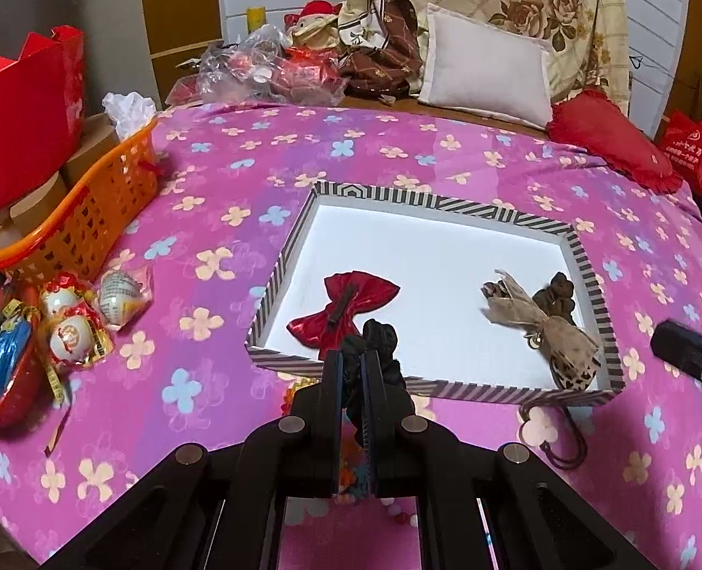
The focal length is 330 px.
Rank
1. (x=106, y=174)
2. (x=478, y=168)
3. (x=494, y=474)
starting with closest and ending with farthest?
(x=494, y=474) < (x=106, y=174) < (x=478, y=168)

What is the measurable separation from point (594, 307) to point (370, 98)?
0.761 m

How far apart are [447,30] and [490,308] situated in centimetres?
91.0

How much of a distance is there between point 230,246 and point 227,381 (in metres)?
0.168

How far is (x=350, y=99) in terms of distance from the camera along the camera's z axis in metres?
0.786

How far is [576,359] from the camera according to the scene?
0.235 m

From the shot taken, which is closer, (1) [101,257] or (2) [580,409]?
(2) [580,409]

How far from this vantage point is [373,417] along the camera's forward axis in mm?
83

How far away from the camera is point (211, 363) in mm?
267

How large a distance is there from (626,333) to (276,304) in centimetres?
39.6

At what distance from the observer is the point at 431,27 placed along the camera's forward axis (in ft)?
2.480

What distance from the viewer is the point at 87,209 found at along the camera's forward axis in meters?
0.292

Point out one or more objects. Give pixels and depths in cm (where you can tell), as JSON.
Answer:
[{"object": "pink bedspread", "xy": [223, 158], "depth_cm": 49.4}, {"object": "red carton", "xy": [25, 120]}]

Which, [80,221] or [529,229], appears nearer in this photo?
[80,221]

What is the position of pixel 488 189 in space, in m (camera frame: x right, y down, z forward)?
(0.201, -0.138, 0.437)

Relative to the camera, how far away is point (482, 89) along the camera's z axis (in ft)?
2.434

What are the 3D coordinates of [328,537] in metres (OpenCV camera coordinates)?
(-0.015, 0.175, 0.180)

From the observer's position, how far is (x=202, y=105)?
664 mm
